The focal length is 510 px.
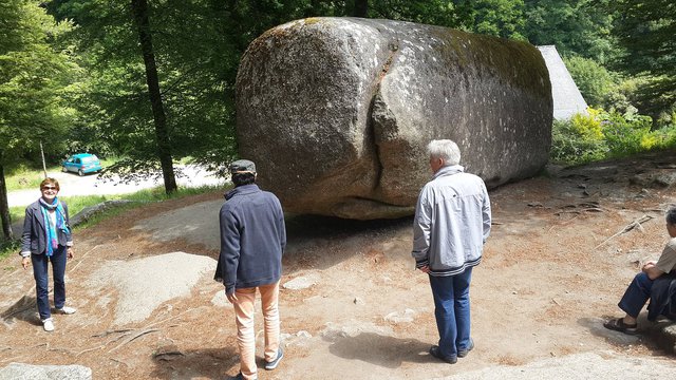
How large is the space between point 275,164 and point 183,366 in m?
3.00

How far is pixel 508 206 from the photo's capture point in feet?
28.0

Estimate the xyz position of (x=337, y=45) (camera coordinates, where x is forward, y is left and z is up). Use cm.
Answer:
(638, 1, 181)

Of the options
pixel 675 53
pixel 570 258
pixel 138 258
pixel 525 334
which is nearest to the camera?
pixel 525 334

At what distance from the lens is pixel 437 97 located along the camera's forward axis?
7.02 metres

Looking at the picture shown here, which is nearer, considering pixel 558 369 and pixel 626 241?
pixel 558 369

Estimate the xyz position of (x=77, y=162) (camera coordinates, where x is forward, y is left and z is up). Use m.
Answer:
(31.98, 16.37, 1.76)

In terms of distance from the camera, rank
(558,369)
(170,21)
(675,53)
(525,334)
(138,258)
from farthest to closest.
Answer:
(170,21)
(675,53)
(138,258)
(525,334)
(558,369)

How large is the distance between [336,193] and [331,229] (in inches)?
50.0

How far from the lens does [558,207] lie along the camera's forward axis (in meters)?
8.30

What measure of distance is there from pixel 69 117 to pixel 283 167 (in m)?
12.5

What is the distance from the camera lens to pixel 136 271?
7285 millimetres

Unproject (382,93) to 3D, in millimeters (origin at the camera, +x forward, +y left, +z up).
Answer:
(6445, -569, 1224)

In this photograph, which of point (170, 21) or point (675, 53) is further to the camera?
point (170, 21)

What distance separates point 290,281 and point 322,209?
128 centimetres

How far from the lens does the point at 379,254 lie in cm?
705

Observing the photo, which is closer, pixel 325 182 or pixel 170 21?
pixel 325 182

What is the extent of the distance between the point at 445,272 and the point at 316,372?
148cm

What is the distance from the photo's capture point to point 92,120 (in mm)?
14805

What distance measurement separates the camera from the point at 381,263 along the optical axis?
6.87m

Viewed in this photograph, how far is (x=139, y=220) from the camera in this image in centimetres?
1087

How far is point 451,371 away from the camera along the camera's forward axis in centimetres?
435

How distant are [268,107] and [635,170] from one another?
6.81 meters
